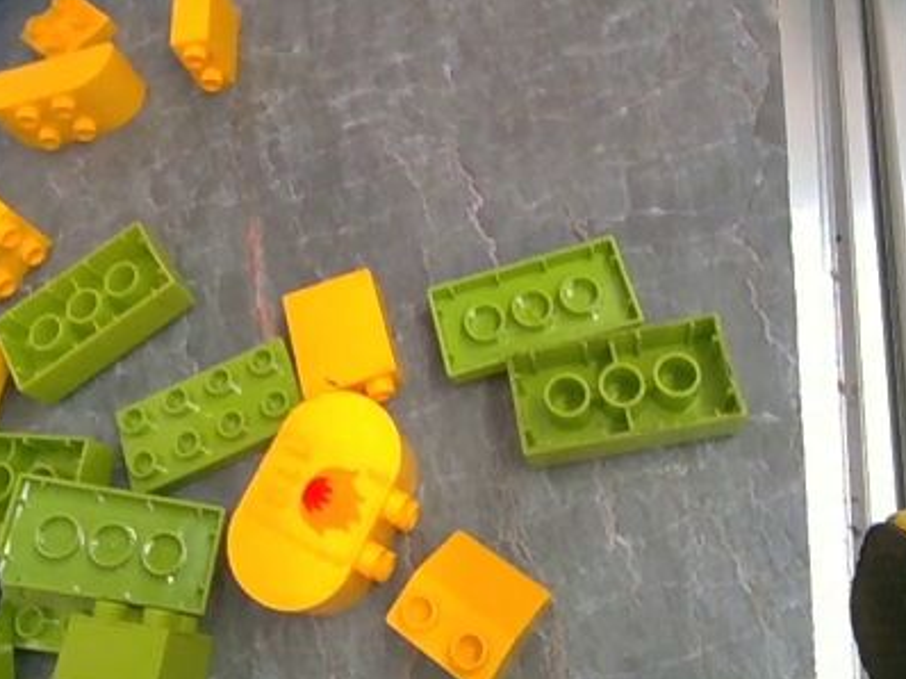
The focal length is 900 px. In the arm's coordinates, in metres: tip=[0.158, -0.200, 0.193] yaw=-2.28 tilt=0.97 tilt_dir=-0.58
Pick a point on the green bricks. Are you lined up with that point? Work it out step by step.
Green bricks: pixel (595, 354)
Going straight down, the gripper lands at: (558, 655)
Gap right in the image ≈ 0.020 m
Gap up in the image ≈ 0.083 m
Image right, in the arm's axes = (cos(yaw), sin(yaw)) = (cos(-2.28), sin(-2.28)) = (-0.651, -0.759)
Image up, in the arm's axes = (-sin(yaw), cos(yaw)) = (0.759, -0.651)
Move = gap right × image right + gap up × image up = 0.020 × (-0.651, -0.759) + 0.083 × (0.759, -0.651) = (0.050, -0.069) m
Target = tip + move = (0.158, -0.200) + (0.050, -0.069) = (0.208, -0.269) m
Distance to move = √(0.050² + (-0.069)²) = 0.085 m
Lined up (within 0.02 m)? 0.085 ≥ 0.02, so no
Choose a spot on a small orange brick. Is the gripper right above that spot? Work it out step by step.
Small orange brick: pixel (467, 607)
Going straight down, the gripper lands at: (558, 655)
Gap right in the image ≈ -0.021 m
Gap up in the image ≈ 0.011 m
Image right, in the arm's axes = (cos(yaw), sin(yaw)) = (cos(-2.28), sin(-2.28)) = (-0.651, -0.759)
Image up, in the arm's axes = (-sin(yaw), cos(yaw)) = (0.759, -0.651)
Move = gap right × image right + gap up × image up = -0.021 × (-0.651, -0.759) + 0.011 × (0.759, -0.651) = (0.022, 0.009) m
Target = tip + move = (0.158, -0.200) + (0.022, 0.009) = (0.180, -0.191) m
Distance to move = √(0.022² + 0.009²) = 0.024 m
Lined up (within 0.02 m)? 0.024 ≥ 0.02, so no
